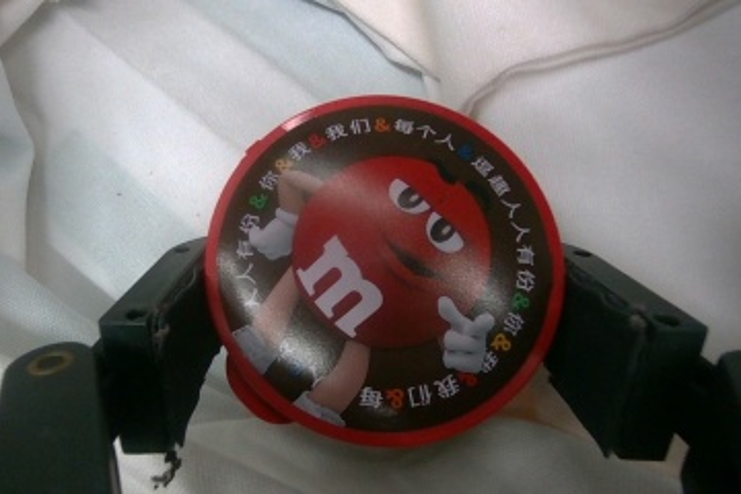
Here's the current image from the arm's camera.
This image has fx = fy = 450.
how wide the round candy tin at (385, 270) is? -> 2.5 inches
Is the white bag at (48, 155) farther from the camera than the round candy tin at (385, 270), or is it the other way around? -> the white bag
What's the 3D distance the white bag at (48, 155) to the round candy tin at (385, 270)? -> 5.8 inches
